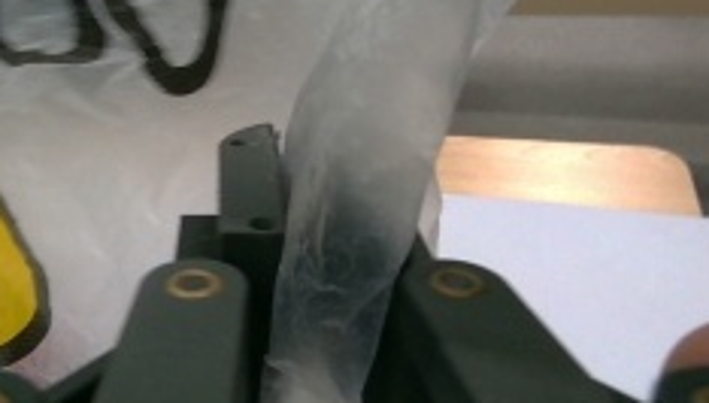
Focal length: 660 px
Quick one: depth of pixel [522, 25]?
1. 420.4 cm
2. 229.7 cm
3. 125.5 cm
2. 229.7 cm
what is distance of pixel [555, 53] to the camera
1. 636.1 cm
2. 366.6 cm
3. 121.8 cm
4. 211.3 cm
4. 211.3 cm
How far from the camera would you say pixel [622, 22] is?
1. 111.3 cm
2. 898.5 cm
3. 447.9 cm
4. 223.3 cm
4. 223.3 cm
